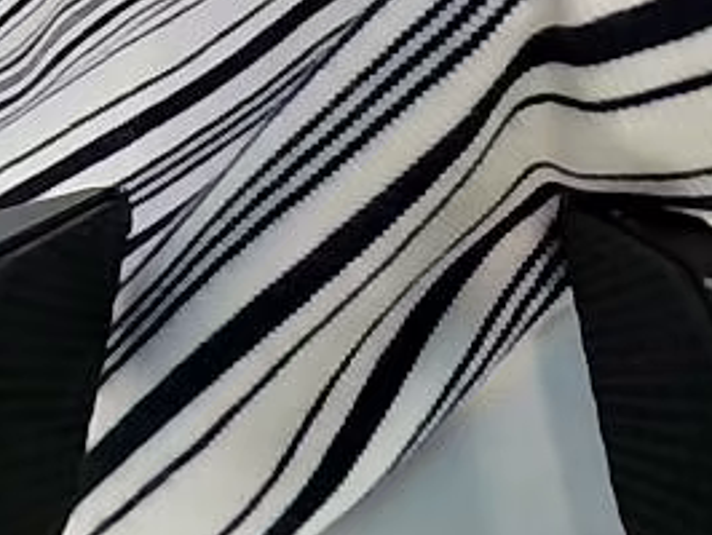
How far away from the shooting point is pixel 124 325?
4.37 inches

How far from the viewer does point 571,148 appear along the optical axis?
0.089m

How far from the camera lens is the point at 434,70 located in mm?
94

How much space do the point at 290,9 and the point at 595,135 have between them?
0.063 m

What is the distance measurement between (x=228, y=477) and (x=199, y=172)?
43 millimetres

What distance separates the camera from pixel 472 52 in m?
0.091

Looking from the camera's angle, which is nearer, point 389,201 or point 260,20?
point 389,201

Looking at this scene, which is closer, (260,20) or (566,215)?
(566,215)

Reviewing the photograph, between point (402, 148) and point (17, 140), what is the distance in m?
0.090

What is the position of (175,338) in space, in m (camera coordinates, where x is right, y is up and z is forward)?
(-0.024, -0.009, 0.108)

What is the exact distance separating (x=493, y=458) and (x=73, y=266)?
0.054 meters

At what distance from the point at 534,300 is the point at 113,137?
77 mm

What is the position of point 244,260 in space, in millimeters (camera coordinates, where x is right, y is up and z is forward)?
(-15, 1, 106)

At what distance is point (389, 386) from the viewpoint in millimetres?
100

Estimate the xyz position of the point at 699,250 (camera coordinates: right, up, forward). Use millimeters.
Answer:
(31, 2, 72)

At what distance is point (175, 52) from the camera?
0.140m

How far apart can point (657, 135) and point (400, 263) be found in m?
0.032

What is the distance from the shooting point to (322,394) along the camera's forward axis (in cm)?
10.4

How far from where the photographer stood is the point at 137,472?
10.8 centimetres

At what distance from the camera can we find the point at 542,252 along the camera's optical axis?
97 millimetres
